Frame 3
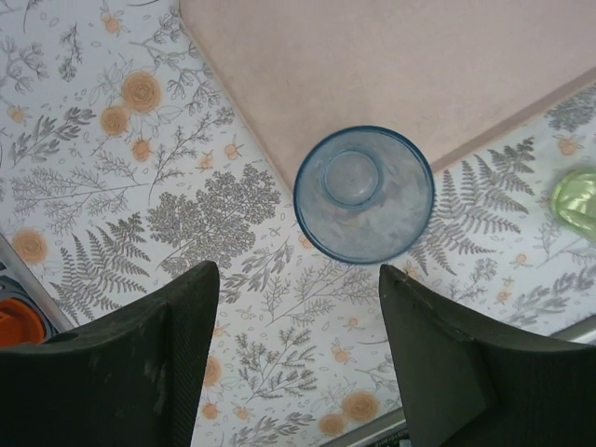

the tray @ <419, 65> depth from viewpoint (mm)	325
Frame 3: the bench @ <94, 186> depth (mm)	382
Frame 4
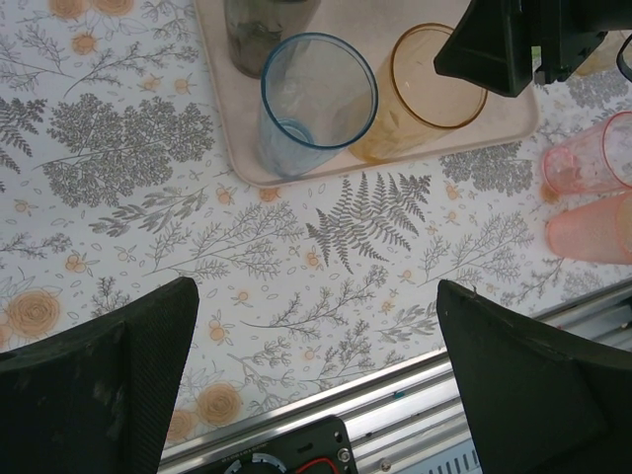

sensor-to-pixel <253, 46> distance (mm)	332
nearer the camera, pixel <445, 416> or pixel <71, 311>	pixel <71, 311>
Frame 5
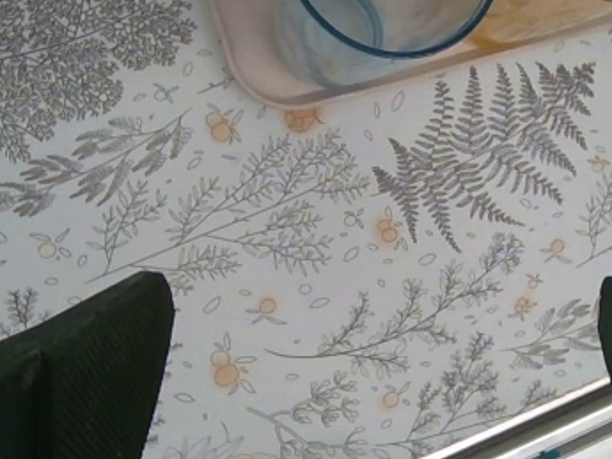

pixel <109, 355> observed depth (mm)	120
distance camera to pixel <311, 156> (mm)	387
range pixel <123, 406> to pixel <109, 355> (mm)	12
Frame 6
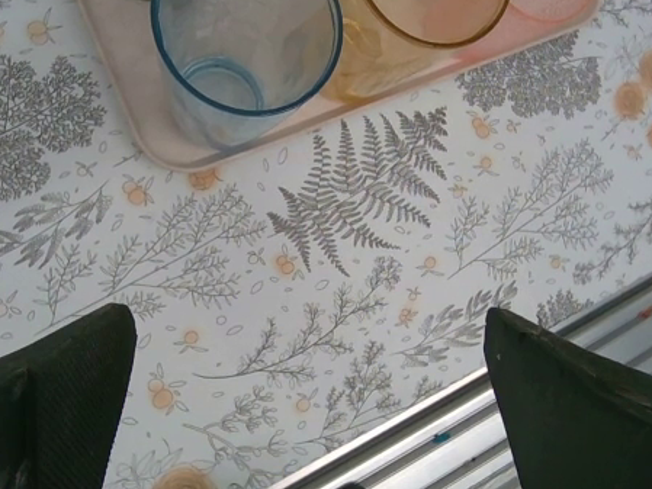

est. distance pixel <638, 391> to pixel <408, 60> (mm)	229
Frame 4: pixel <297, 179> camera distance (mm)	395
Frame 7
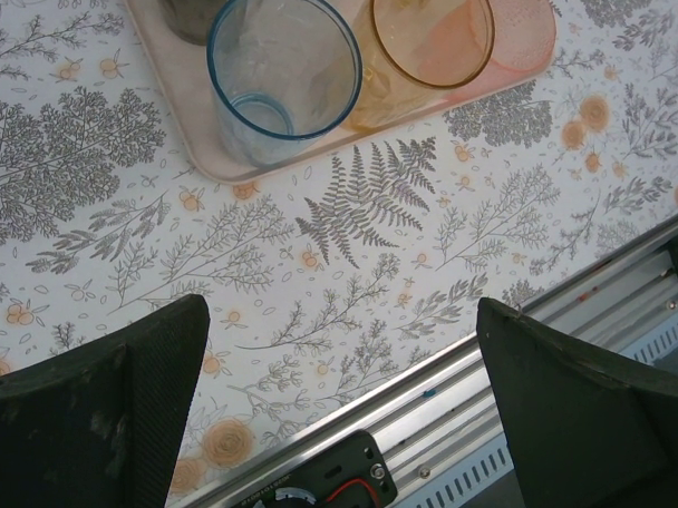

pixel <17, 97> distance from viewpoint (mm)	313
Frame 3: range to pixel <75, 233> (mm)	395
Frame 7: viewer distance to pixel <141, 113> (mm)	337
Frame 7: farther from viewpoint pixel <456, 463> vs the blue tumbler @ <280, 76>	pixel <456, 463>
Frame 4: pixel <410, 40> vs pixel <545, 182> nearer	pixel <410, 40>
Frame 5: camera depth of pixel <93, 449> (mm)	115
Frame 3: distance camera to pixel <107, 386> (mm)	63
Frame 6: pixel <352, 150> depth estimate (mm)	405
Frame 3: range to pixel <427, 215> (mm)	215
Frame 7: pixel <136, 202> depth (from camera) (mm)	336
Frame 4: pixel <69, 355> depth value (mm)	74
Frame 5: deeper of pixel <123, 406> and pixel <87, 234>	pixel <87, 234>
